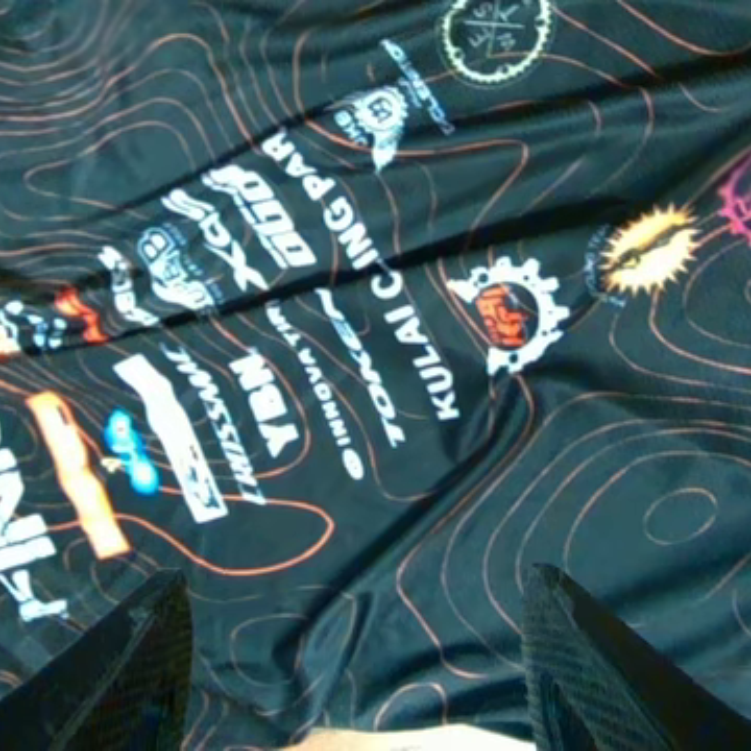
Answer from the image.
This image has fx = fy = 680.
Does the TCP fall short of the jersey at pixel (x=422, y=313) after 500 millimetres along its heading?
No.

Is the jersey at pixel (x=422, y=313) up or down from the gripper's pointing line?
Down.

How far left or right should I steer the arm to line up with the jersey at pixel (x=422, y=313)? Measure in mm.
Right 28 millimetres.

